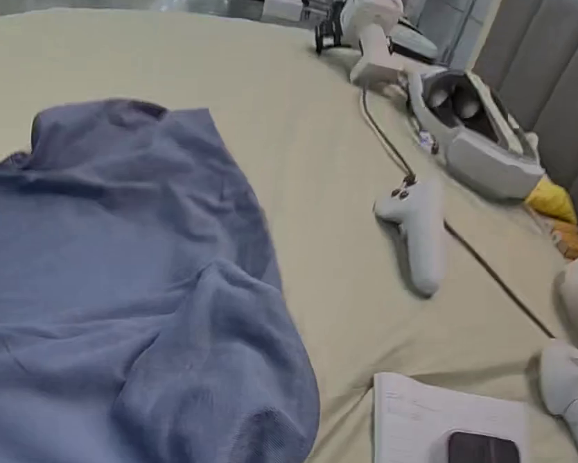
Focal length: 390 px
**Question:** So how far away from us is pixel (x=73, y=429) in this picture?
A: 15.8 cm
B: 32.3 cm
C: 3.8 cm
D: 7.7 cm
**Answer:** A

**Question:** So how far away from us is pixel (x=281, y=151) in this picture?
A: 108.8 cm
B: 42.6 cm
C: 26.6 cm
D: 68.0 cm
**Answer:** B

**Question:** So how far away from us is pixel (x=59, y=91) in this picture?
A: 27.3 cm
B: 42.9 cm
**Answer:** B

